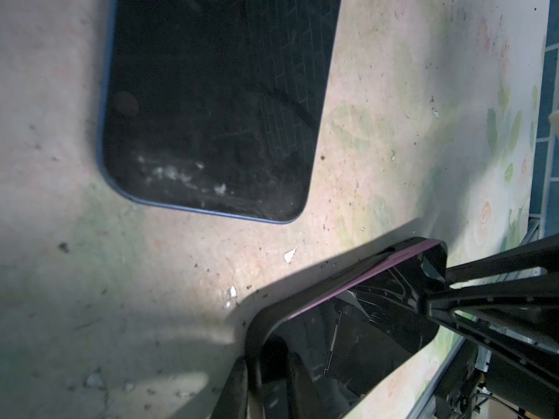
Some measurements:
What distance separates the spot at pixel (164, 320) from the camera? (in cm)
7 cm
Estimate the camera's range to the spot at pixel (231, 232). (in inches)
3 in
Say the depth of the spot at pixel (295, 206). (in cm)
9 cm
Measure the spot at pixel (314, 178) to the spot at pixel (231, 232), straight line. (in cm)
4 cm
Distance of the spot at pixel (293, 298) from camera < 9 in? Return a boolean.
true
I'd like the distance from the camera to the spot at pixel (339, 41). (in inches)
4 in
